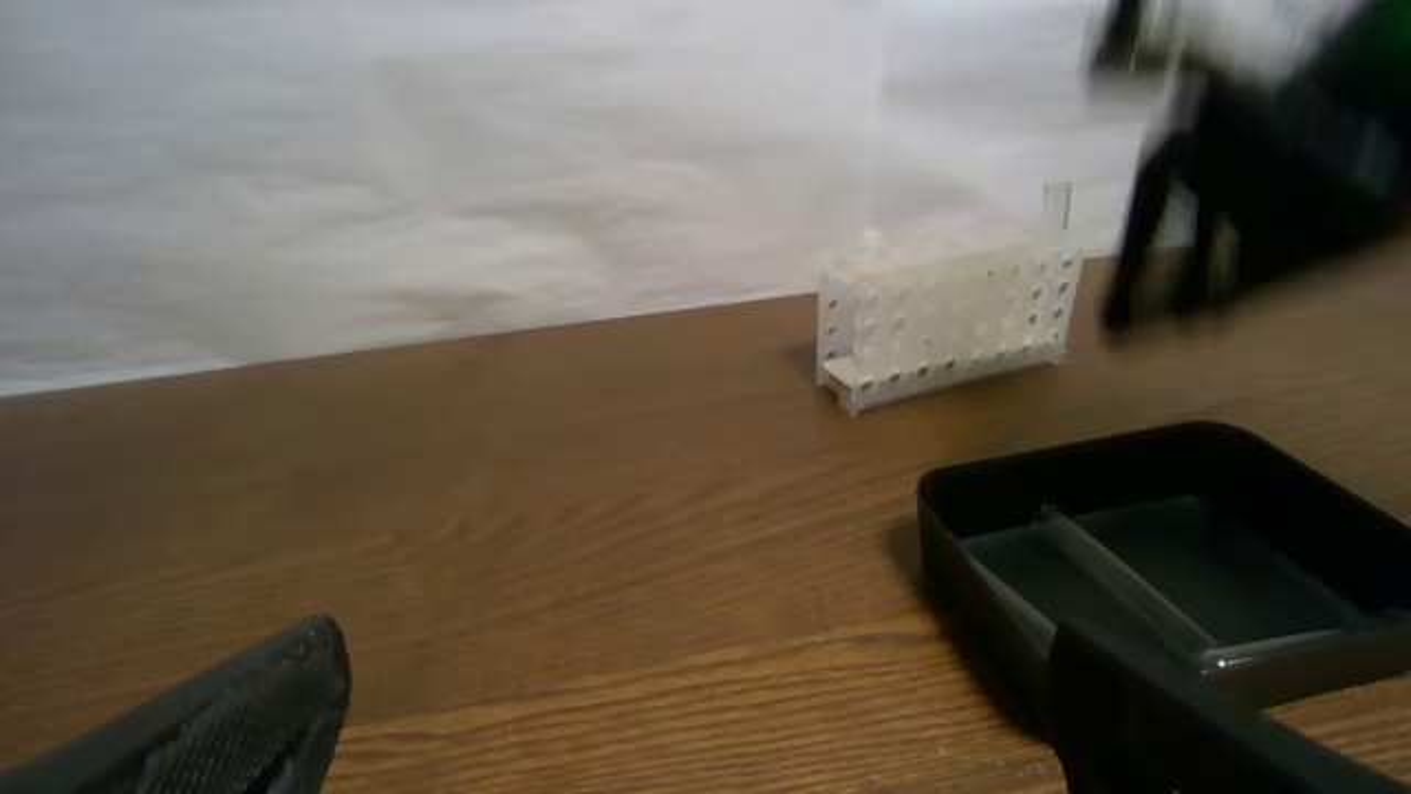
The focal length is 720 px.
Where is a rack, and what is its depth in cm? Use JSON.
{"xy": [949, 329], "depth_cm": 48.3}
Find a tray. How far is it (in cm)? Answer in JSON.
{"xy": [1169, 561], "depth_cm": 34.5}
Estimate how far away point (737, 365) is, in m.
0.555
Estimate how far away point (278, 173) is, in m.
0.537
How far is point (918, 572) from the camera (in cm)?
35.2
